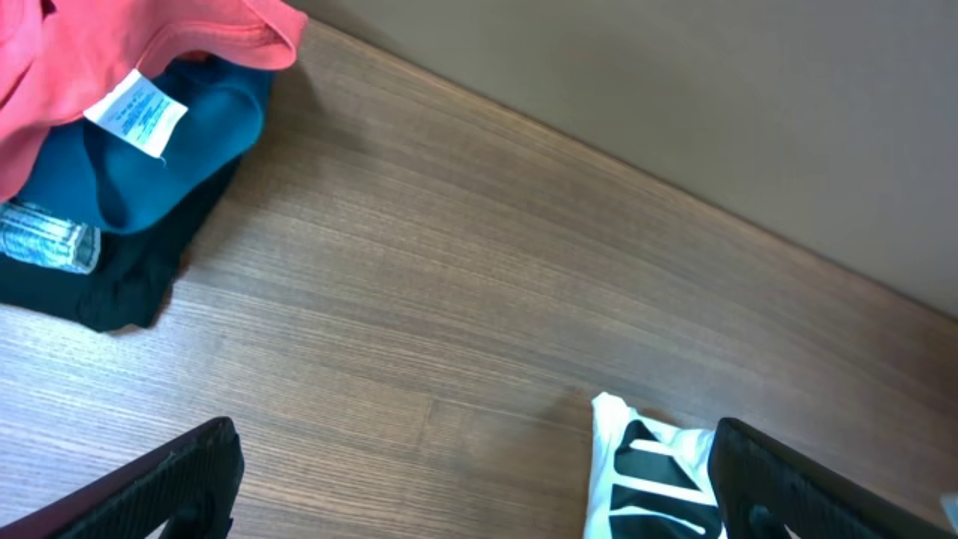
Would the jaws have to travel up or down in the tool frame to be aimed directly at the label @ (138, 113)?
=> up
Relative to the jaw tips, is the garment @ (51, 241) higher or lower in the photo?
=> higher
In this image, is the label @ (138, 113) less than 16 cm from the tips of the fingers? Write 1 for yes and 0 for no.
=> 0
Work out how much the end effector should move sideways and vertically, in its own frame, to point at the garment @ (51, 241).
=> left: 24.7 cm / down: 3.5 cm
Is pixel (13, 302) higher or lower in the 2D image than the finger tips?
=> higher
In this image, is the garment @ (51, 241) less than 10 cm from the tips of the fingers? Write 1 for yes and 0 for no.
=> 0
